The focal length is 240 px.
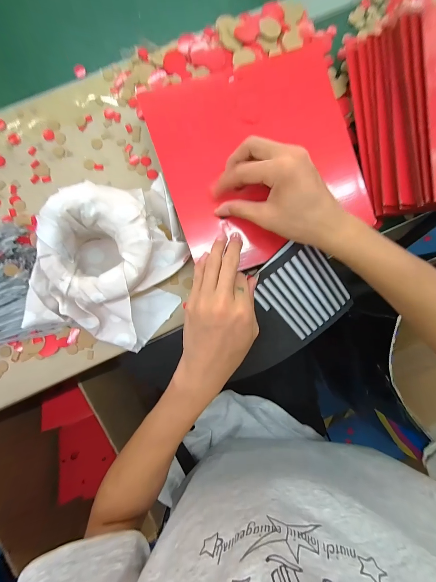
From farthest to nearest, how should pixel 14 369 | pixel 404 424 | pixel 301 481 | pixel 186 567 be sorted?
pixel 404 424 → pixel 14 369 → pixel 301 481 → pixel 186 567

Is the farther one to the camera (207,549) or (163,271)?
(163,271)

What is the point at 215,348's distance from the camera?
0.237 metres

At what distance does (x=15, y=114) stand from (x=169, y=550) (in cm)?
49.7

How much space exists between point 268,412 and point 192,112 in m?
0.454

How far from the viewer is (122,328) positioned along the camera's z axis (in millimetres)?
294

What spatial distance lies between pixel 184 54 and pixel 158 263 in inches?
10.51

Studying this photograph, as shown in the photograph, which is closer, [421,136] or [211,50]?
[421,136]

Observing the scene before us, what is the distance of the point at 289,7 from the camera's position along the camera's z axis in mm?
324

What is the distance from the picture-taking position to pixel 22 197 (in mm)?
305

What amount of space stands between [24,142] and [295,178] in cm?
33.5

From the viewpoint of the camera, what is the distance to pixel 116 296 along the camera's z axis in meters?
0.256

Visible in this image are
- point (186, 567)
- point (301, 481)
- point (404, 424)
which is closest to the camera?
point (186, 567)

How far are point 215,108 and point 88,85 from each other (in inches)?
6.77

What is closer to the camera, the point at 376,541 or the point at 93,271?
the point at 376,541

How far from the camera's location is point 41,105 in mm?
312

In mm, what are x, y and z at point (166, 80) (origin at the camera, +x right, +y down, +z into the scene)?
(-66, -267, 311)

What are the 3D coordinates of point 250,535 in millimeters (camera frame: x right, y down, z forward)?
(24, 183, 183)

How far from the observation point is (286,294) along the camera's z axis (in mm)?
293

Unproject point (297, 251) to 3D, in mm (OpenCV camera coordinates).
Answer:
(87, -43, 270)

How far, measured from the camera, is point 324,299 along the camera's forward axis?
30.6 centimetres

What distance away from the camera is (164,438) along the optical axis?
264mm

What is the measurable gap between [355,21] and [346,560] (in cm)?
59.2
